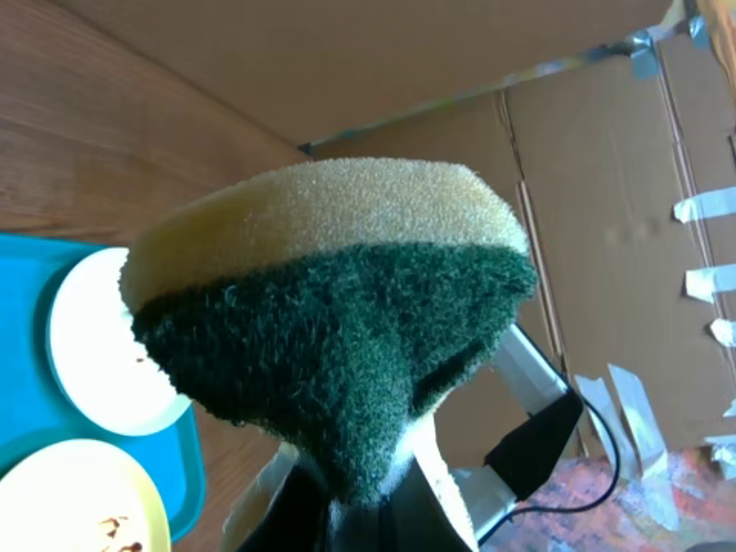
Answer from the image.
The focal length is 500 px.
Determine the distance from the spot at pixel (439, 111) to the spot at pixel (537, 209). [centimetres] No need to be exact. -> About 30 centimetres.
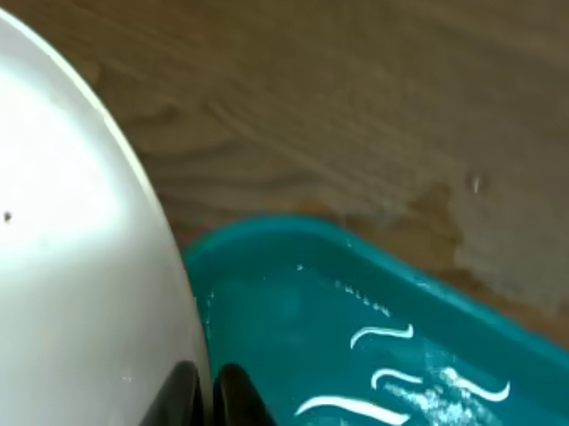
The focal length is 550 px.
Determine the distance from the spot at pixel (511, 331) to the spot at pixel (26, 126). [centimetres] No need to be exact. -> About 16 centimetres.
